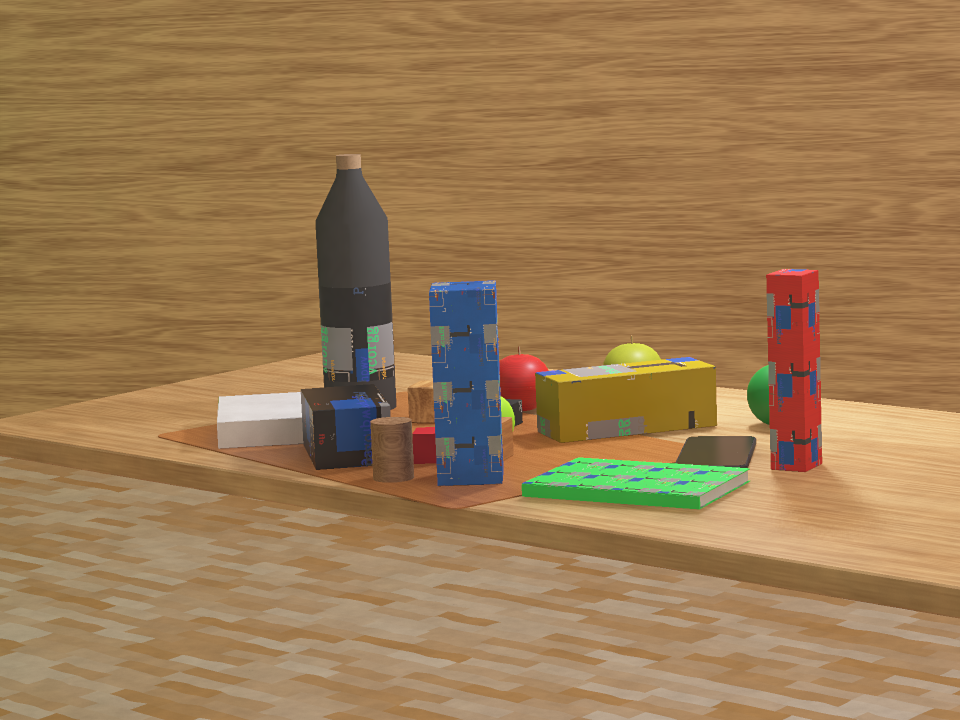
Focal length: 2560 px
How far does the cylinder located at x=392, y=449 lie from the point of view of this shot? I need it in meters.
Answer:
2.70 meters
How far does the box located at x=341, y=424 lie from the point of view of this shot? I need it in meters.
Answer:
2.78 meters
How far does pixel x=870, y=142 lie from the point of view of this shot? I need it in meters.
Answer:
5.86 meters
